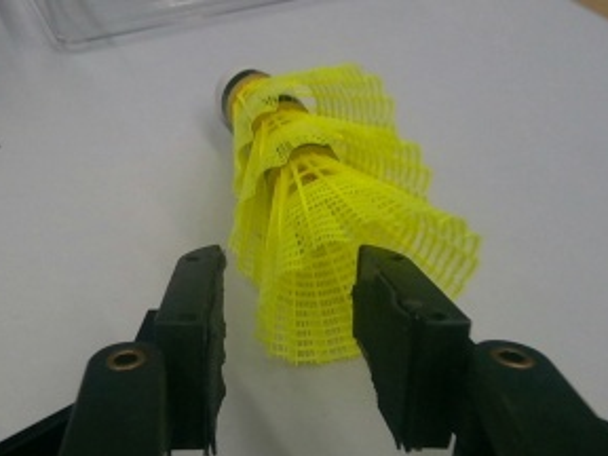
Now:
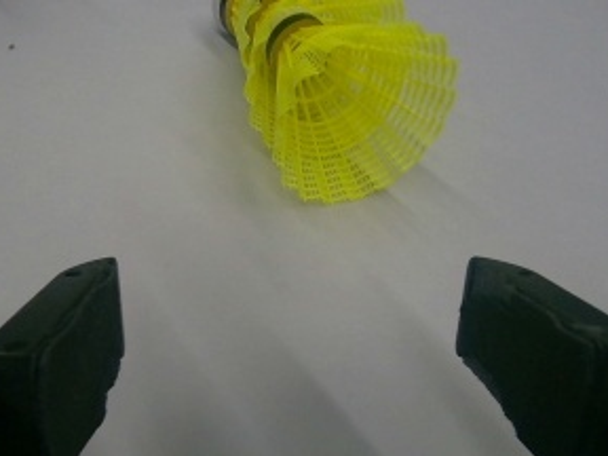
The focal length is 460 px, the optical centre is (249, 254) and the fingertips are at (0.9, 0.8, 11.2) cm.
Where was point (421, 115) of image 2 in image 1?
[438, 269]
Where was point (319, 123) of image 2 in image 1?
[325, 269]
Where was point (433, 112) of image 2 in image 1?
[452, 272]
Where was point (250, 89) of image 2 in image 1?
[242, 212]
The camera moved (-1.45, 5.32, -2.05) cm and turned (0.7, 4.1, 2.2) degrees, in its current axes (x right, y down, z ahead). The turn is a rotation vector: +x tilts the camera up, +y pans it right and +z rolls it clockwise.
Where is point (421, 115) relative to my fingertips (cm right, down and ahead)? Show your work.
Same point in image 1: (438, 269)
Lens distortion: small
With the camera's turn undone = (438, 269) rotated by (-0.7, -4.1, -2.2) degrees = (401, 268)
Parallax in y = 268 - 115 = 153 px
Pixels from centre = 268 - 254 = 14 px
Depth = (focal length × move down - pixels from centre × move ahead) / parallax = (460 × 5.32 - 14 × (-2.05)) / 153 = (2447.2 - (-28.7)) / 153 = 2475.9 / 153 = 16.2 cm
Right of the camera = (x - centre x) × depth / focal length = (421 - 249) × 16.2 / 460 = 6.1 cm
Down from the camera = (y - centre y) × depth / focal length = (115 - 254) × 16.2 / 460 = -4.9 cm
From the fingertips = (right, down, depth) - fingertips = (6.1, -4.9, 16.2) - (0.9, 0.8, 11.2) = (5.2, -5.7, 5.0) cm
Would closing now pinch that exact spot? no
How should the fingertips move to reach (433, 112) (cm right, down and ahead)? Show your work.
Same point in image 1: (452, 272)
Lens distortion: small
With the camera's turn undone = (452, 272) rotated by (-0.7, -4.1, -2.2) degrees = (415, 270)
Parallax in y = 270 - 112 = 158 px
Pixels from centre = 270 - 254 = 16 px
Depth = (focal length × move down - pixels from centre × move ahead) / parallax = (460 × 5.32 - 16 × (-2.05)) / 158 = (2447.2 - (-32.8)) / 158 = 2480 / 158 = 15.7 cm
Right of the camera = (x - centre x) × depth / focal length = (433 - 249) × 15.7 / 460 = 6.3 cm
Down from the camera = (y - centre y) × depth / focal length = (112 - 254) × 15.7 / 460 = -4.8 cm
From the fingertips = (right, down, depth) - fingertips = (6.3, -4.8, 15.7) - (0.9, 0.8, 11.2) = (5.4, -5.6, 4.5) cm
Would closing now pinch that exact spot? no
